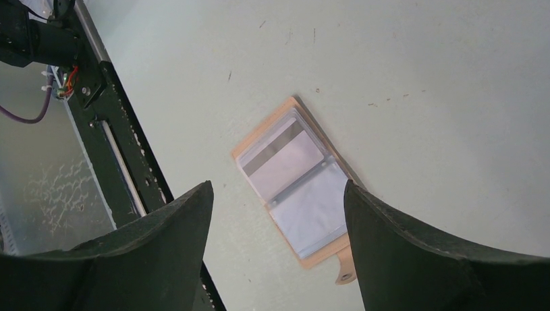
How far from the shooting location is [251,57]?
1.115ft

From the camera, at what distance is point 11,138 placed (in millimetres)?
630

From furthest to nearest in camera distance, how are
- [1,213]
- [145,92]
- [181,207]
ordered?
[1,213] > [145,92] > [181,207]

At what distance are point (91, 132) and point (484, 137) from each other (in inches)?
21.30

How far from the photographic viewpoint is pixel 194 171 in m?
0.388

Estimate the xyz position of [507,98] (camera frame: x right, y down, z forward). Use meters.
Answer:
(0.186, -0.046, 0.226)

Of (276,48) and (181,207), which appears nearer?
(181,207)

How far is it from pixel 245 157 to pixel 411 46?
201mm

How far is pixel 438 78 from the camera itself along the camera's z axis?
249 mm

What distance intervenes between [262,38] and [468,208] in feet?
0.877

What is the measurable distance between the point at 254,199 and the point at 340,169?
0.112 metres

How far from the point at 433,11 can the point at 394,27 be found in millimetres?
33

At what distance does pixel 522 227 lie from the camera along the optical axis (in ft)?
0.734

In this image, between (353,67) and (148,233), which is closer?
(148,233)

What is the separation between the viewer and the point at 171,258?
93mm

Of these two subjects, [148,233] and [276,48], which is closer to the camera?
[148,233]

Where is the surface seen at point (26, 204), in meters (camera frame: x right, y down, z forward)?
(-0.514, 0.102, 0.605)

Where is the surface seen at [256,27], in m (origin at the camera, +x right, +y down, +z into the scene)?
(-0.022, -0.148, 0.335)

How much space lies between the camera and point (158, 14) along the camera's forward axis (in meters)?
0.411

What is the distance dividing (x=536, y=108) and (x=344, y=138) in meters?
0.151

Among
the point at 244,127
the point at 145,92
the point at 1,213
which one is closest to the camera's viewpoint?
the point at 244,127

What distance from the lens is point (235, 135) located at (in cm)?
35.3

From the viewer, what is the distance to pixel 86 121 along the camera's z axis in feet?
1.612
